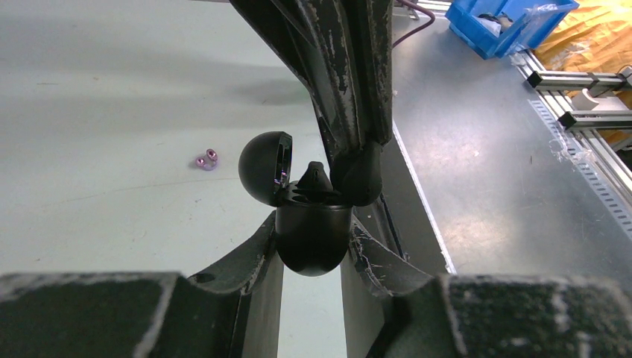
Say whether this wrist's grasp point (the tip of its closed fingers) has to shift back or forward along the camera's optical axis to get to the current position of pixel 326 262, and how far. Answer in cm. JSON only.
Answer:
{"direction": "back", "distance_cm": 5.1}

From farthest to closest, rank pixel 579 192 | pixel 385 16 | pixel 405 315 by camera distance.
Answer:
pixel 579 192, pixel 385 16, pixel 405 315

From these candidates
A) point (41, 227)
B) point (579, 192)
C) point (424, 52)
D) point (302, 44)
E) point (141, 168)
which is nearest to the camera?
point (302, 44)

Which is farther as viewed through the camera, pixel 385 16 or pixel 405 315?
pixel 385 16

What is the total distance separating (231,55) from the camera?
568mm

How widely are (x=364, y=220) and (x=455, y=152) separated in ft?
0.73

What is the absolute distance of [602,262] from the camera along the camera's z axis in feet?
1.55

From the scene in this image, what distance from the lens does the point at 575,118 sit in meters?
0.62

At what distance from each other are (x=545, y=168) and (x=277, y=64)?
510 mm

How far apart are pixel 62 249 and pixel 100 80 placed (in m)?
0.27

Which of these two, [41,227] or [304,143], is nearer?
[41,227]

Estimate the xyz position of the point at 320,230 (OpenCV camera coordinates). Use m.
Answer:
(0.001, 0.015, 0.094)

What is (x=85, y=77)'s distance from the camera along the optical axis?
480mm

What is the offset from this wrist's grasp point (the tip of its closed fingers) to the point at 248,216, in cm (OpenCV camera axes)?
(-8.7, 2.8, 25.9)

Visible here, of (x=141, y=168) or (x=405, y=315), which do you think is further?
(x=141, y=168)

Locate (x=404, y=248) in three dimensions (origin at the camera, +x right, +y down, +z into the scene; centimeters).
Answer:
(11.2, 9.1, 41.9)

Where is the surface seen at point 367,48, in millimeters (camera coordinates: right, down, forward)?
(13, -34, 84)

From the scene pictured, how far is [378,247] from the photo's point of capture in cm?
9.9

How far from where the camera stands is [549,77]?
685 mm

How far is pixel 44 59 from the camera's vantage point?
1.581 ft

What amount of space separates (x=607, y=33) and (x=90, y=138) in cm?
132.3

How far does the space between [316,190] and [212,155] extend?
1.206 ft

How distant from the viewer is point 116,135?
0.43 metres

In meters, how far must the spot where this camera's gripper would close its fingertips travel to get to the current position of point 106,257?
0.31

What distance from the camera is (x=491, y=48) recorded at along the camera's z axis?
0.69 meters

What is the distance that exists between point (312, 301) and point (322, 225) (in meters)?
0.30

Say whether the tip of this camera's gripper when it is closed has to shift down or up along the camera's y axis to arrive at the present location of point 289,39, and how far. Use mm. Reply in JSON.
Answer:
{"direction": "up", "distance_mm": 68}
